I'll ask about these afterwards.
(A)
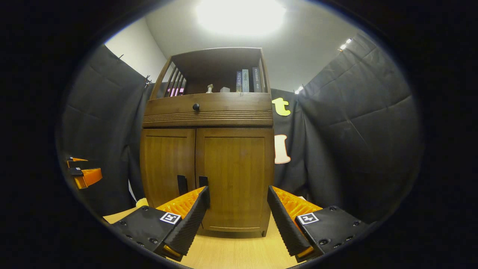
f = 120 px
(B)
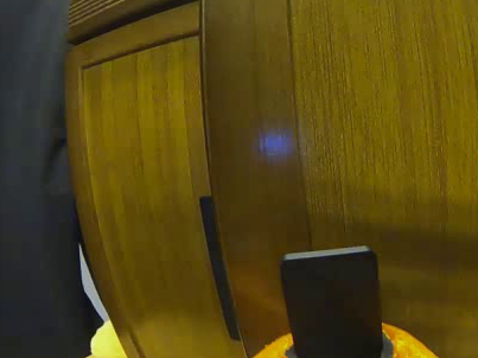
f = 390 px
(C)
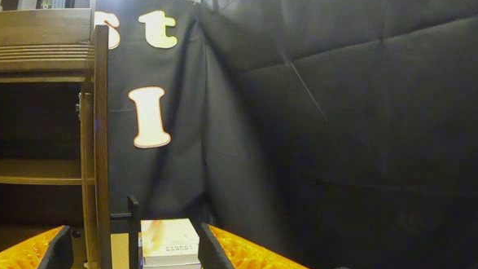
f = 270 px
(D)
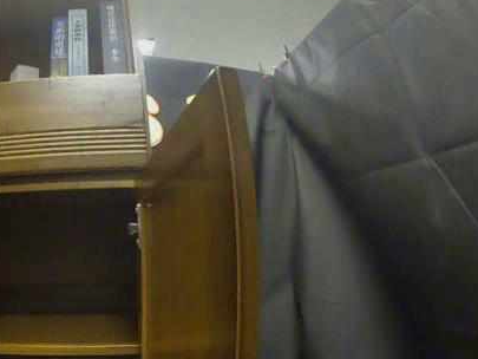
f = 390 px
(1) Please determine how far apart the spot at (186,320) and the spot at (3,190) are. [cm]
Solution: Roughly 29.7 cm.
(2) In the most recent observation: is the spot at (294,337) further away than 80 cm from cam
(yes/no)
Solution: Yes.
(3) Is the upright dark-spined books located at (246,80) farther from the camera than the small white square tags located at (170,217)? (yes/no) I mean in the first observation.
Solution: Yes.
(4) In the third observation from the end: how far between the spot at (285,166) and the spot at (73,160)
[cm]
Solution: Roughly 33.1 cm.
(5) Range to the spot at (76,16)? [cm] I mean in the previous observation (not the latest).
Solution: Roughly 38.2 cm.
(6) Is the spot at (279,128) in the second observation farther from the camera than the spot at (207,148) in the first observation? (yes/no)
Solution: No.
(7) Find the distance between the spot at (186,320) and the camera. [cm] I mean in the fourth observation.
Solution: Roughly 22.2 cm.
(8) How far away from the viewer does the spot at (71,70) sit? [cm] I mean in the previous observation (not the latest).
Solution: Roughly 38.0 cm.
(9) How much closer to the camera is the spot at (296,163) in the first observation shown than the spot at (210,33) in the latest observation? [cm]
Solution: 58.9 cm.
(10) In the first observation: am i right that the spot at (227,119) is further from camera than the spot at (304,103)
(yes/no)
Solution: No.
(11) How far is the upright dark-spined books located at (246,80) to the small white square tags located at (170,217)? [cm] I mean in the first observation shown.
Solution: Roughly 69.1 cm.
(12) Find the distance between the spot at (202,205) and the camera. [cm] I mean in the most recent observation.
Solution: Roughly 20.3 cm.
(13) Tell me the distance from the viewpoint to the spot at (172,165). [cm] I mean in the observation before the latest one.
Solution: Roughly 119.7 cm.
